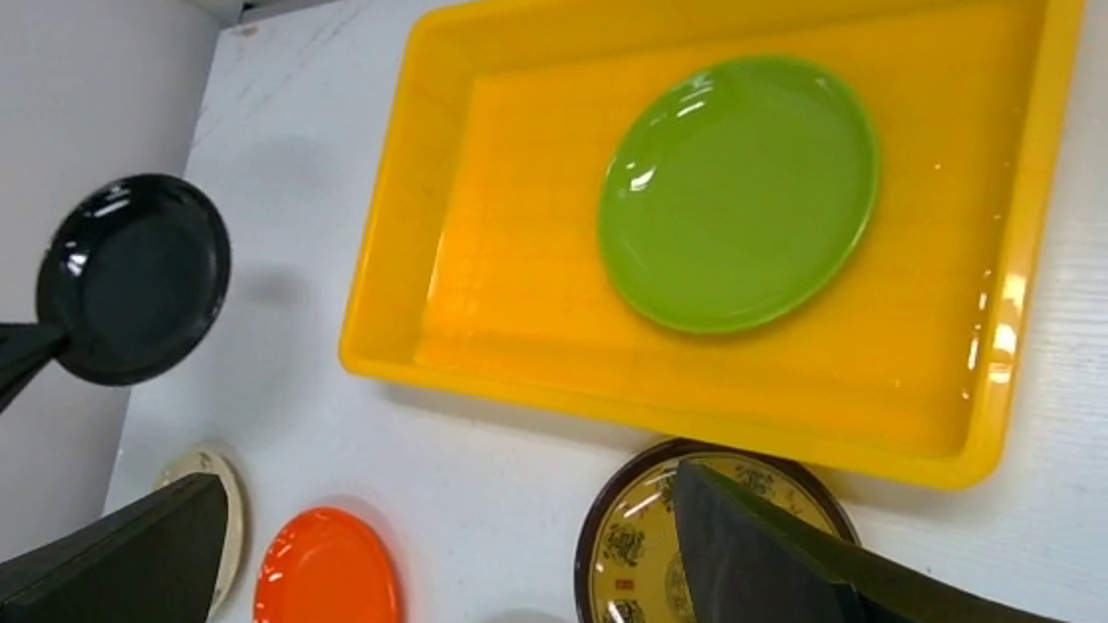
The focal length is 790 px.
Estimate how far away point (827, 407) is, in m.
0.375
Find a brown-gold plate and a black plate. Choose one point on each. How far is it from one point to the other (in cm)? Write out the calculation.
Brown-gold plate: pixel (634, 602), depth ≈ 41.9 cm
Black plate: pixel (136, 270), depth ≈ 53.3 cm
Difference across the image ≈ 37.1 cm
Depth difference = 53.3 − 41.9 = 11.4 cm
Straight-line distance = √(difference across the image² + depth difference²) = √(37.1² + 11.4²) = 38.8 cm
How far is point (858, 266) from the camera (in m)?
0.377
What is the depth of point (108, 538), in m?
0.106
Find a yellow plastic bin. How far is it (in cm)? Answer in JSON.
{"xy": [942, 10], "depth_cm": 37.0}
